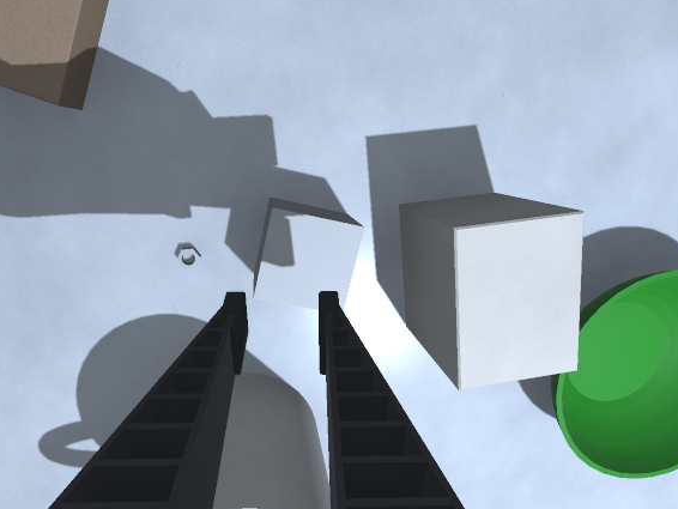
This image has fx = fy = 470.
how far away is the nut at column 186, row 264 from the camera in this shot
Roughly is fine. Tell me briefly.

Approximately 226 millimetres.

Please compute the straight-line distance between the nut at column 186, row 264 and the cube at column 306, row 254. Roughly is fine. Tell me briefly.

Estimated: 66 millimetres.

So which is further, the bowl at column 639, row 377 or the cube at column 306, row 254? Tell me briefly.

The bowl is the more distant one.

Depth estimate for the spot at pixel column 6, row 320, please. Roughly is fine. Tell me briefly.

Around 222 millimetres.

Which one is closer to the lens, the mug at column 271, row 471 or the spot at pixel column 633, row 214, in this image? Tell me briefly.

It's the mug at column 271, row 471.

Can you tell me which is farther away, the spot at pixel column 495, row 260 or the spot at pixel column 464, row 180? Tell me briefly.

That's the spot at pixel column 464, row 180.

